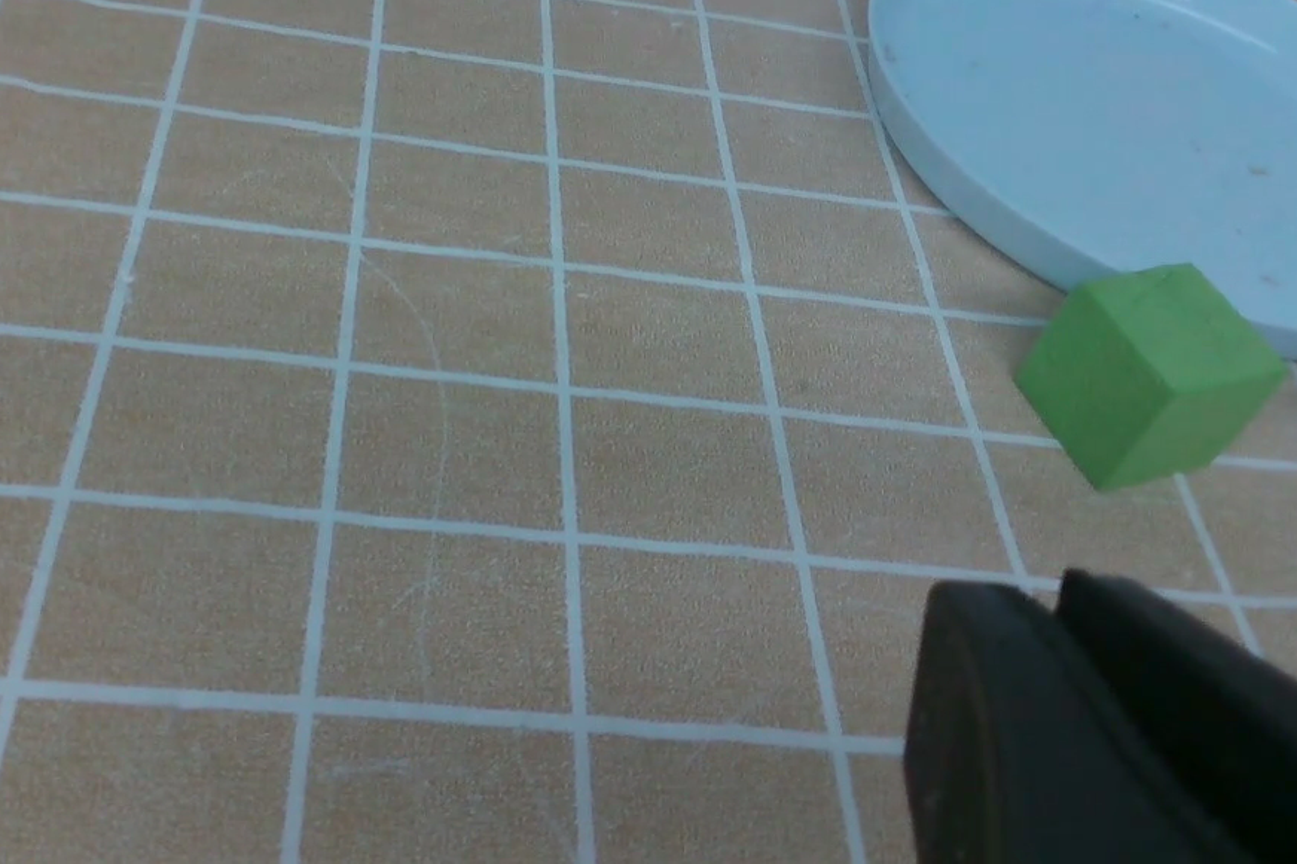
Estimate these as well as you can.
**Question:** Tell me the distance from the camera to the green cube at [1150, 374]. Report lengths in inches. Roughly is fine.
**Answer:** 11

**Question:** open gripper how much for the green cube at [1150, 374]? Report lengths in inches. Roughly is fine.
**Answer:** 2

